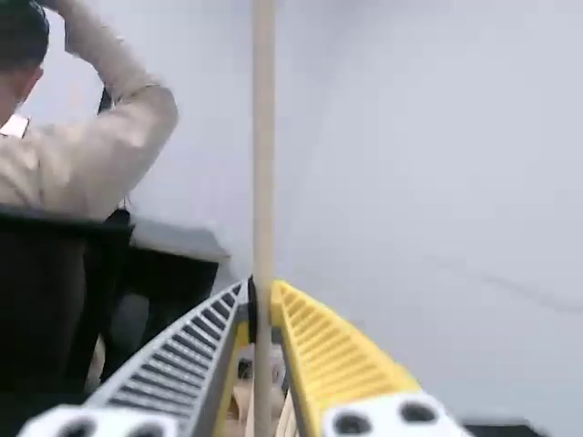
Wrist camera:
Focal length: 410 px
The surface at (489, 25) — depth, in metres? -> 0.894
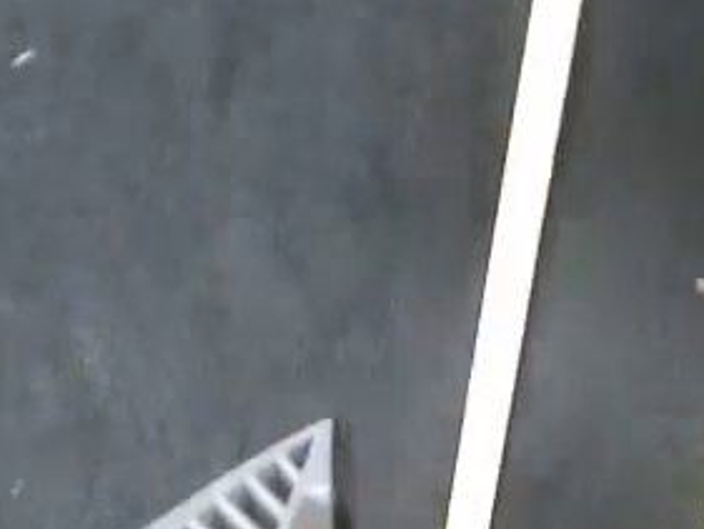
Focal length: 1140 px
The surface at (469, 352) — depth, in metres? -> 0.151
